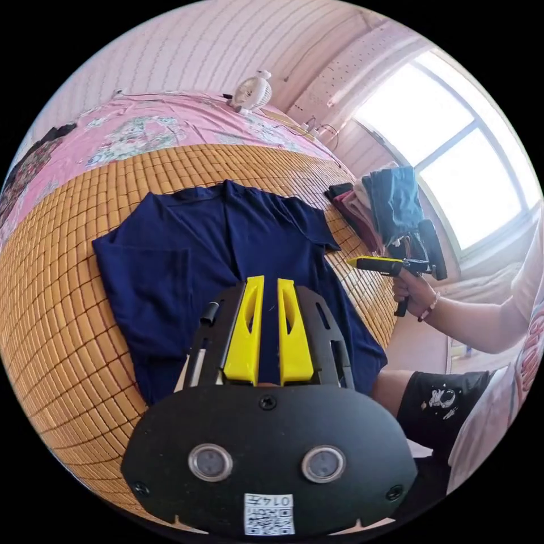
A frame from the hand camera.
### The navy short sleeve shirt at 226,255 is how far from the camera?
That's 25.7 centimeters.

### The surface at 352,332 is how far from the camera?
That's 31.6 centimeters.

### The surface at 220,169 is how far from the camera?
That's 32.1 centimeters.

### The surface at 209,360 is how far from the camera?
That's 6.3 centimeters.

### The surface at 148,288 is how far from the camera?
That's 17.4 centimeters.

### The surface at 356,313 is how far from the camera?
That's 34.5 centimeters.

